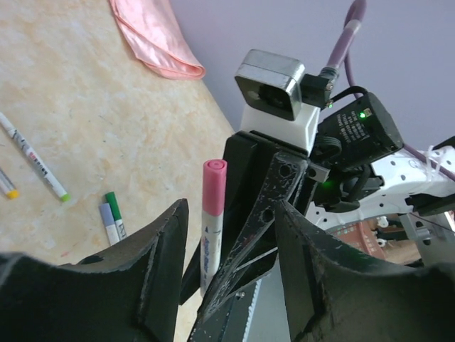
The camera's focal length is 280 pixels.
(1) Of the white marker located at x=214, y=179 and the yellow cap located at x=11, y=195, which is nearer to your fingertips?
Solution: The white marker sits closer.
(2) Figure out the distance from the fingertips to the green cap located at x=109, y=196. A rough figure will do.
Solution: My estimate: 0.29 m.
